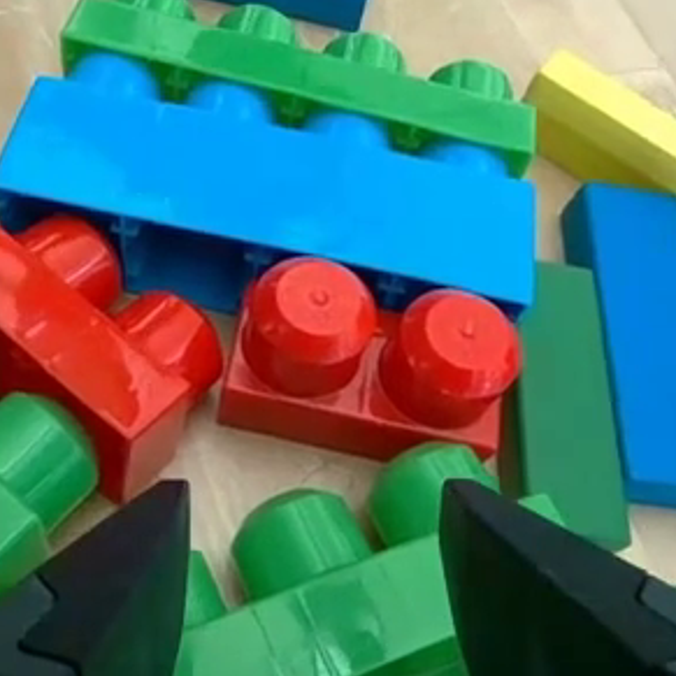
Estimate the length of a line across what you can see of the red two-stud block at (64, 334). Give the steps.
Physical size ≈ 3.7 cm
Edges: (10, 392), (119, 278)
Size in pixels = √((119 − 10)² + (392 − 278)²) = 158 px
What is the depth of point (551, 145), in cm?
22.9
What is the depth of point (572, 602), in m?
0.071
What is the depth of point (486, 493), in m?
0.100
